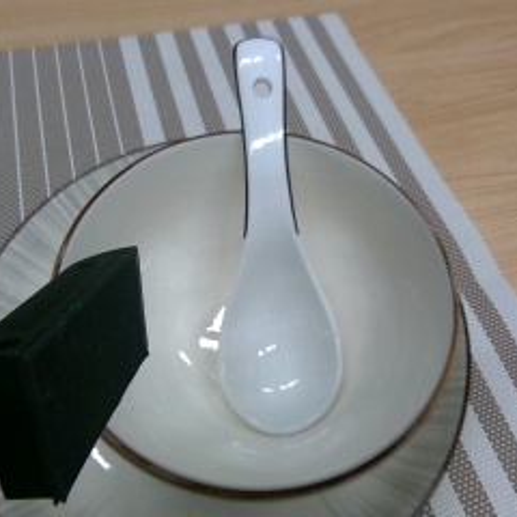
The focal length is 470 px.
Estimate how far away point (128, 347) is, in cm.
8.9
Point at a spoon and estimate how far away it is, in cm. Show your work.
Position in the image: (278, 337)
Edges: (281, 48), (281, 434)
Apparent size = 434 - 48 = 386 px
Physical size ≈ 13.7 cm
Distance = focal length * physical size / apparent size = 470 * 13.7 / 386 = 16.7 cm
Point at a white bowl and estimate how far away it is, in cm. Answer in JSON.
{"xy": [166, 210], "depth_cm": 16.6}
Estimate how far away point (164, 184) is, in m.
0.160
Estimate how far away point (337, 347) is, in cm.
16.9
